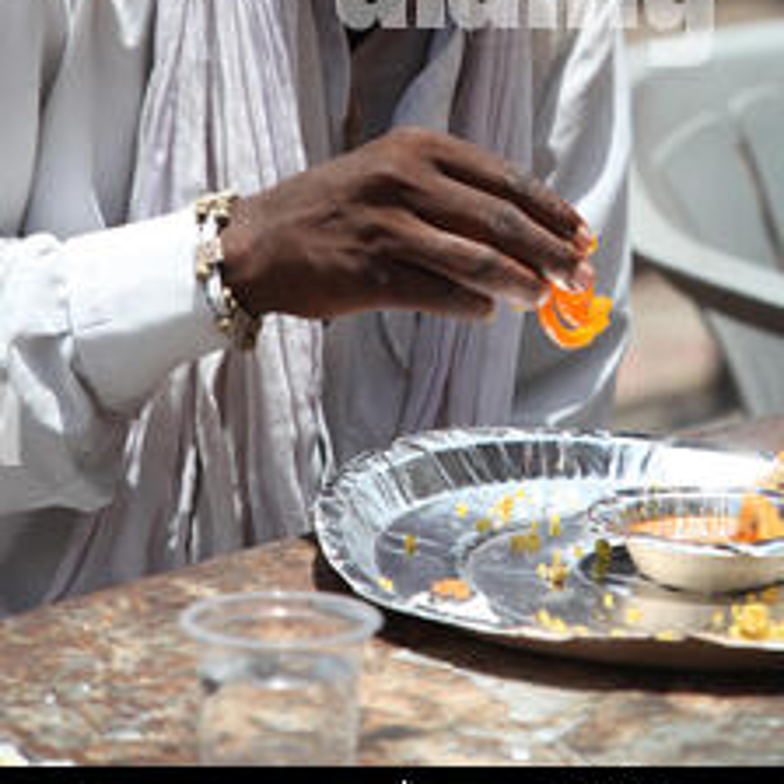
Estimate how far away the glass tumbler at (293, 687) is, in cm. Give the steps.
Edge pixels: (181, 627), (380, 627)
Real size ≈ 7.5 cm
Size in pixels = 380 - 181 = 199 px
Focal length ≈ 5910 px
Depth = focal length * real size / size in pixels = 5910 * 7.5 / 199 = 222.7 cm
